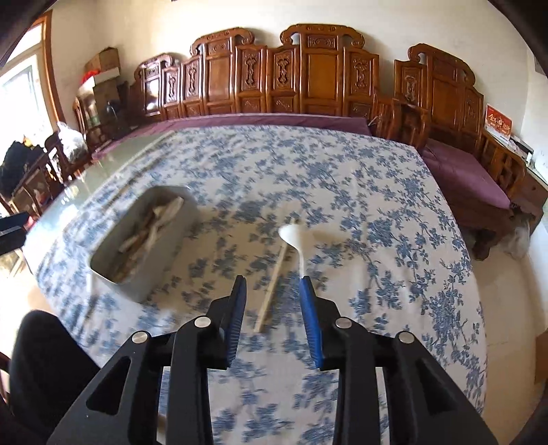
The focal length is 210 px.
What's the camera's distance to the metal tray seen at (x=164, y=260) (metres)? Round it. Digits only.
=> 0.29
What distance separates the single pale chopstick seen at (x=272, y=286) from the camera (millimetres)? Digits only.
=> 267
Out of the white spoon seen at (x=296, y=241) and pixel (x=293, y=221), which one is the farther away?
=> pixel (x=293, y=221)
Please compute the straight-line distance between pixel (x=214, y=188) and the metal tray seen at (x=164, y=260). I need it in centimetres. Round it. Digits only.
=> 20
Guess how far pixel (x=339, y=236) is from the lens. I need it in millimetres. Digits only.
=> 319
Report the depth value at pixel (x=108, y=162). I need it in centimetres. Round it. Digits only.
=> 68
